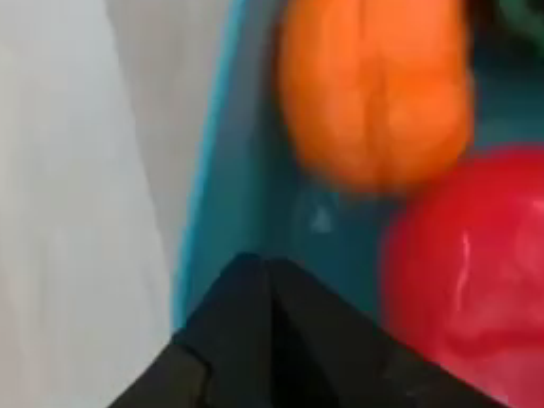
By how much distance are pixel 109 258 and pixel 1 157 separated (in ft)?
0.138

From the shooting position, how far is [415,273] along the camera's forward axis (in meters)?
0.124

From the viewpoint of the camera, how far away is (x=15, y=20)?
18.5cm

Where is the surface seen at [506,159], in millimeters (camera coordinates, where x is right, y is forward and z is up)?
(42, 128, 8)

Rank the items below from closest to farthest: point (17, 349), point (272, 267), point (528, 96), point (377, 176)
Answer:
1. point (272, 267)
2. point (377, 176)
3. point (528, 96)
4. point (17, 349)

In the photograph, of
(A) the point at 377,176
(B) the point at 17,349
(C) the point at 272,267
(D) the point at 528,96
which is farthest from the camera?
(B) the point at 17,349

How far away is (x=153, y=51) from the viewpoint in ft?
0.591

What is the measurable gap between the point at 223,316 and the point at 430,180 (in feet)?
0.213

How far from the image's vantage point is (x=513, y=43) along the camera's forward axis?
14.4cm

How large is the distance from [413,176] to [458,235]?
16mm

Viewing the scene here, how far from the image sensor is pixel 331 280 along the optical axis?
16.3 centimetres

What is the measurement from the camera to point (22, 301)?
0.179 m

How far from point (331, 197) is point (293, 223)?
0.035 ft

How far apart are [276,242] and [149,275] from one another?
0.125 ft

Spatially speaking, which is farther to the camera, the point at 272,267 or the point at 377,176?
the point at 377,176

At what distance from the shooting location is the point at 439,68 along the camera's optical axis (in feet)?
0.424

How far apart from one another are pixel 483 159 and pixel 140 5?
10.1 cm

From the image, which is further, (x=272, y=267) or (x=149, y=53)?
(x=149, y=53)

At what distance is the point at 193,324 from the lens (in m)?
0.080

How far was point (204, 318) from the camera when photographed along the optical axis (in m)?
0.082

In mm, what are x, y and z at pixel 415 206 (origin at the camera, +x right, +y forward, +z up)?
(27, 131, 0)

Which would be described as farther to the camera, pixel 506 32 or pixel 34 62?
pixel 34 62

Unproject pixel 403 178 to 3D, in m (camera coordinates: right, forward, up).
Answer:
(0.025, 0.133, 0.005)
